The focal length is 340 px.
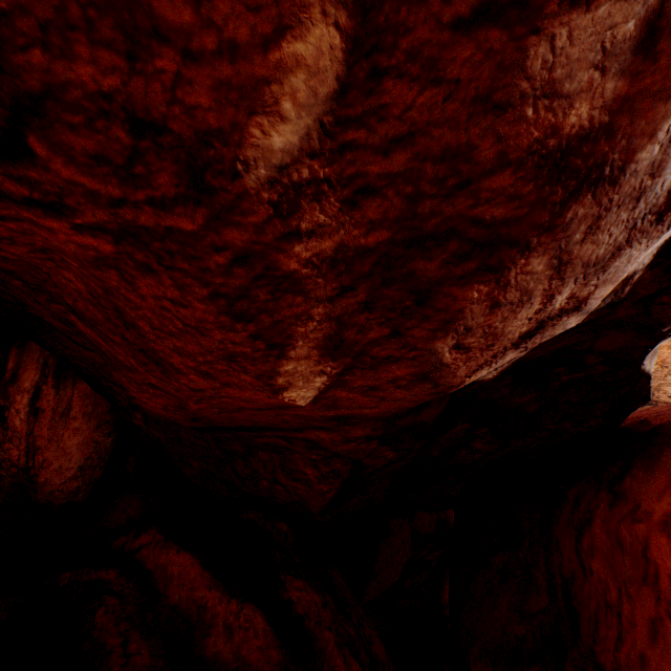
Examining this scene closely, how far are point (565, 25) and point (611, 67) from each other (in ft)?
1.47

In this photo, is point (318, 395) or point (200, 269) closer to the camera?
point (200, 269)

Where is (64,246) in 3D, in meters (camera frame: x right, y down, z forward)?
(-1.86, -0.61, 2.30)

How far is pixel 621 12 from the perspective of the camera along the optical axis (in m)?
1.61

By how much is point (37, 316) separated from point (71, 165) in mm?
4322

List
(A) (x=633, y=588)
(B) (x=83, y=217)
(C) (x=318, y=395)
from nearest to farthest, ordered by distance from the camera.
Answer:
(B) (x=83, y=217) → (C) (x=318, y=395) → (A) (x=633, y=588)

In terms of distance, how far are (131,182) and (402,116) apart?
1493mm

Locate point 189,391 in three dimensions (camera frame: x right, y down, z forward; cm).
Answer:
(-137, 53, 315)

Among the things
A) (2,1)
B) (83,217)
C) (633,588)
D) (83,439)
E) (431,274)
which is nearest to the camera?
(2,1)

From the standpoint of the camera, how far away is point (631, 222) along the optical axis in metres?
2.70

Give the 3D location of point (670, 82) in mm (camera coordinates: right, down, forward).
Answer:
(1901, -1437, 1904)

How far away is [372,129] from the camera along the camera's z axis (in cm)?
181

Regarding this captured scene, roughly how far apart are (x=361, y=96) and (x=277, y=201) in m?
0.66

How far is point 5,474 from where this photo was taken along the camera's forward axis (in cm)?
577

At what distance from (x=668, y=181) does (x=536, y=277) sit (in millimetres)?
1129

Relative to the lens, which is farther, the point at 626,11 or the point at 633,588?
the point at 633,588

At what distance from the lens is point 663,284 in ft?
13.8

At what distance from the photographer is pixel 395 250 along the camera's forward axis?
233cm

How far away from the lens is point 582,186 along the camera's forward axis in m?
2.25

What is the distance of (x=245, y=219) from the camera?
189cm

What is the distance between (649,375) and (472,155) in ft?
22.4

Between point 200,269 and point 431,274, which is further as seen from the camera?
point 431,274

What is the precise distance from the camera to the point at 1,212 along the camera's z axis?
2.17m
